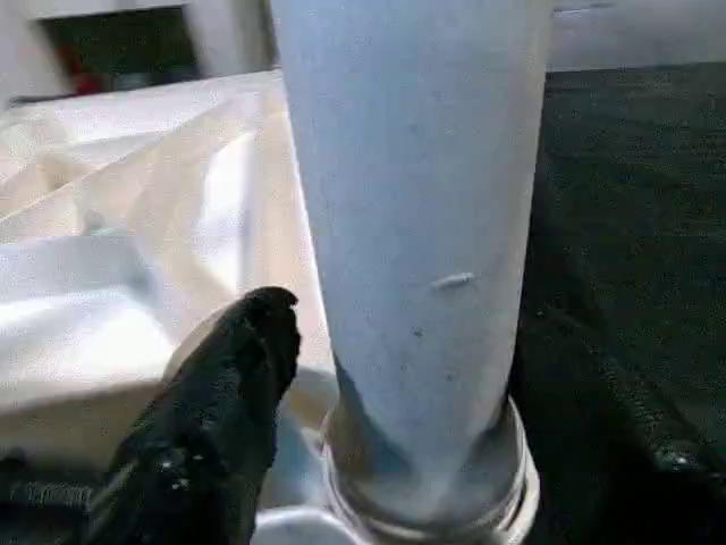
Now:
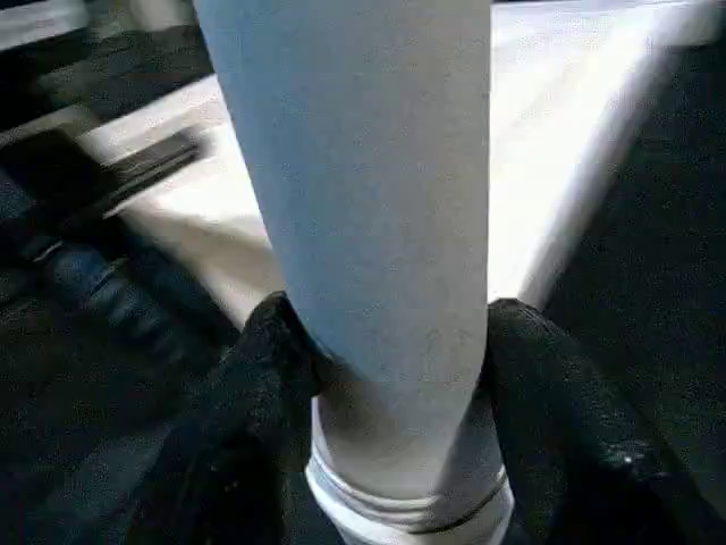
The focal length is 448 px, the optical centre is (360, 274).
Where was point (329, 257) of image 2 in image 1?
moved
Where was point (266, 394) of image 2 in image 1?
on the gripper
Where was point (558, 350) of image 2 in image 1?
on the gripper
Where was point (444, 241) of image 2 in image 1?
moved
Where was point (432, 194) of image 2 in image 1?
moved
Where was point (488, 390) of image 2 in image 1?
on the gripper
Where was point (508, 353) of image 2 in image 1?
on the gripper
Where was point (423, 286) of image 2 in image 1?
moved
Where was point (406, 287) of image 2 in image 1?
moved
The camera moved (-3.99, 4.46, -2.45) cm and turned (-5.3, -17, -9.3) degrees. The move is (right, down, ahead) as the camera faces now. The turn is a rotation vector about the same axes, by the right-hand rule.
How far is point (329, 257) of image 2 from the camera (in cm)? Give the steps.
In image 1: it moved, so can't triangulate
Estimated depth ≈ 7.1 cm
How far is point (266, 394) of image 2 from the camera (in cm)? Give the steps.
In image 1: it moves with the camera, so can't triangulate
Estimated depth ≈ 6.9 cm
